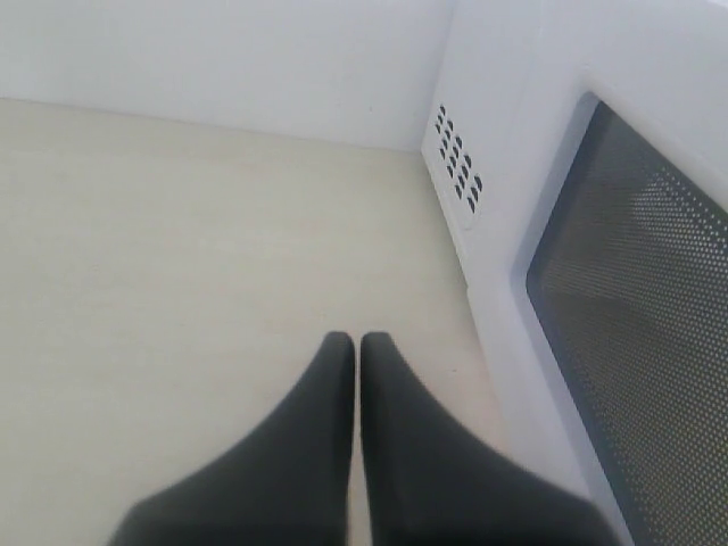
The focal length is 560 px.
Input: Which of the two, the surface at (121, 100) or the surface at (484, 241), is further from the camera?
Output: surface at (121, 100)
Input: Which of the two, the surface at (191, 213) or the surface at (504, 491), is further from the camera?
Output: surface at (191, 213)
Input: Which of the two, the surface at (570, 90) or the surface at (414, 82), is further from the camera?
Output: surface at (414, 82)
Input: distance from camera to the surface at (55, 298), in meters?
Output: 0.386
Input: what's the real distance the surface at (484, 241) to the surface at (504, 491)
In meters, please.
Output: 0.385
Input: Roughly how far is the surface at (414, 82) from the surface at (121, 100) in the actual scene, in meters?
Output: 0.332
